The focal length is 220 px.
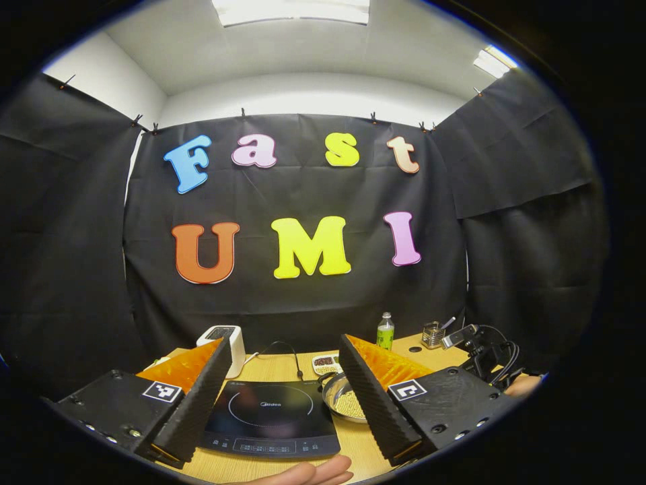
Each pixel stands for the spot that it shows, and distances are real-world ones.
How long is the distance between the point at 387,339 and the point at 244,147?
115.3 centimetres

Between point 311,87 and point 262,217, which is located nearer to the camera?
point 262,217

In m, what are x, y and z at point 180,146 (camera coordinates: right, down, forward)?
(-0.753, -0.617, 0.880)

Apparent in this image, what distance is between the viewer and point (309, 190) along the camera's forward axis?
977 mm

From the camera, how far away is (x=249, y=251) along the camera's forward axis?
0.882 metres

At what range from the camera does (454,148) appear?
91.1 centimetres

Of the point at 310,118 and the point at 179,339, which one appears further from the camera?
the point at 310,118

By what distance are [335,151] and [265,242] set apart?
2.101 feet

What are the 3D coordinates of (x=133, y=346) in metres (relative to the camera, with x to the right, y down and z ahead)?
(-0.816, 0.537, 0.562)

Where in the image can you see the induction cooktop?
[270,418]

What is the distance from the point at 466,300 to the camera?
2.883 ft

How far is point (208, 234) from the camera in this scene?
85.6 centimetres

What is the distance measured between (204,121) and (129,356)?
57.69 inches

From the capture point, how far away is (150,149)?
829 millimetres

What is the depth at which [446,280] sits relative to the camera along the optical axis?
91.2 cm

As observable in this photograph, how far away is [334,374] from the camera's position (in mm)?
550

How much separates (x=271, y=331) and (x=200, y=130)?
1.259 metres

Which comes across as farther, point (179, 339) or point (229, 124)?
point (229, 124)
